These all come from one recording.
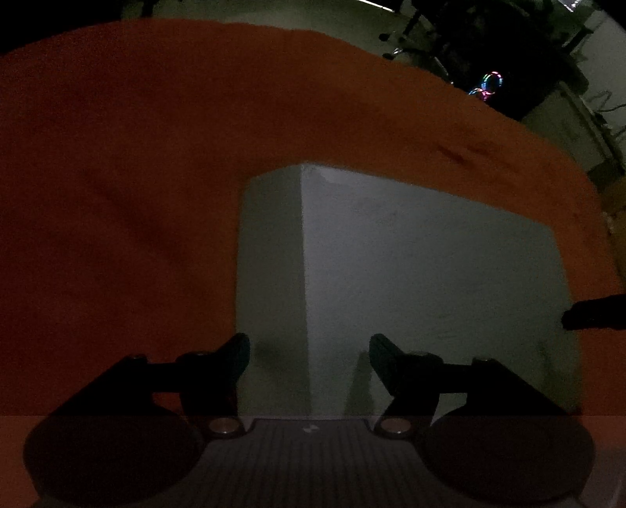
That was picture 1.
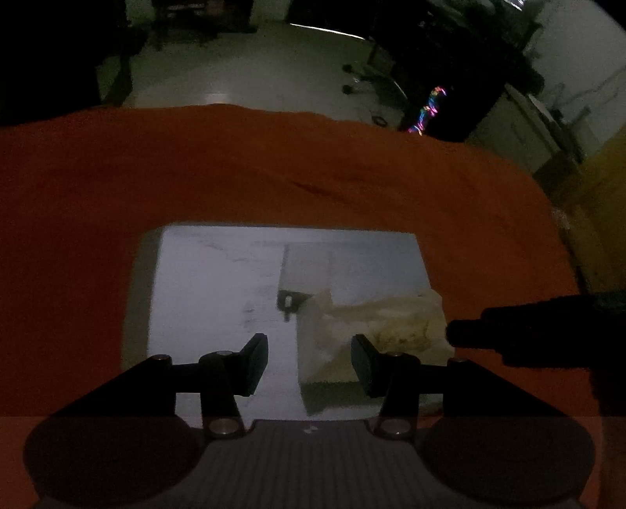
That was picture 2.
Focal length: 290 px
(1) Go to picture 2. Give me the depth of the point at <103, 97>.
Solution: about 34.7 inches
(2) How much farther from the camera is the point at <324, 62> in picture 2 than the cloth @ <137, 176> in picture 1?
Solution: 53.7 inches
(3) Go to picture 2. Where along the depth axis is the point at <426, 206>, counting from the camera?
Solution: about 18.6 inches
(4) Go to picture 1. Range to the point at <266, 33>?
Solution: about 11.2 inches
